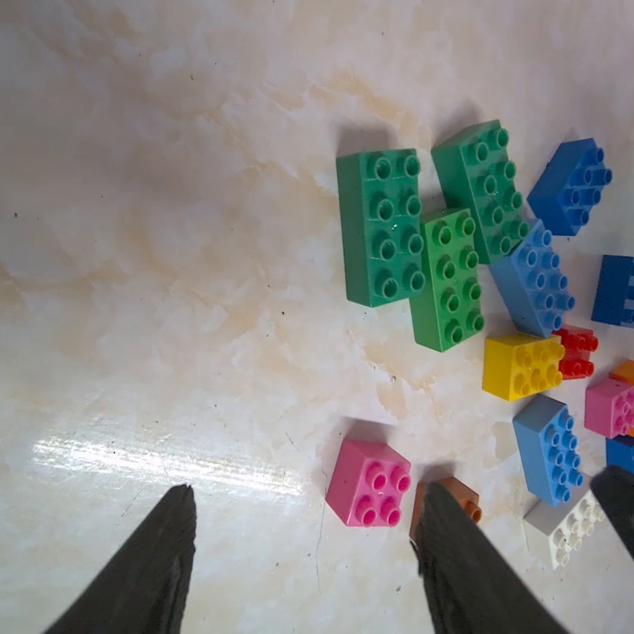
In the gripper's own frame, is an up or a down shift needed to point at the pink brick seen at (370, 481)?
Down.

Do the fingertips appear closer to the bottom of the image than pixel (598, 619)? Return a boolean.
False.

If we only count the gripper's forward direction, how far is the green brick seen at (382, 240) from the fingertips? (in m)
0.094m.

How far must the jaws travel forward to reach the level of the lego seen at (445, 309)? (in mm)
103mm.

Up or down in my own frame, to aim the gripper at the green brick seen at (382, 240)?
Up.

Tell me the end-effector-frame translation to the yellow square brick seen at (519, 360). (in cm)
Right 12.6cm, then down 5.1cm, then forward 12.3cm.

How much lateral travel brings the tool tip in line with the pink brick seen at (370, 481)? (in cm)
Right 3.2cm.

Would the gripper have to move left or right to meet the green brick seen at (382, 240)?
Right.

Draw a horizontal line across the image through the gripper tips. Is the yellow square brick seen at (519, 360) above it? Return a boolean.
True.

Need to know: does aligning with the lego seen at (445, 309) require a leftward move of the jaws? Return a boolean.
False

